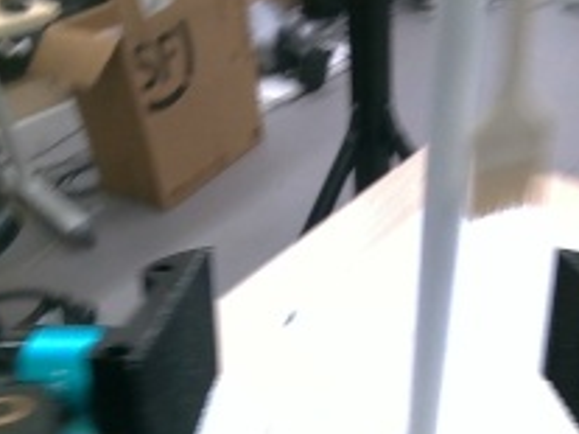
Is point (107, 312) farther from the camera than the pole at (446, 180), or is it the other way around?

Looks like point (107, 312).

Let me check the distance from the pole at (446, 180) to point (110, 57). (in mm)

About 1466 millimeters apart.

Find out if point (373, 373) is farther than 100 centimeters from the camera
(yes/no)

no

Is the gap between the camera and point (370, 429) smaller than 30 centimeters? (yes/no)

no

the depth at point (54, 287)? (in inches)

64.3 inches or so.

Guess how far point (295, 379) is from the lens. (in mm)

Looks like 459 millimeters.

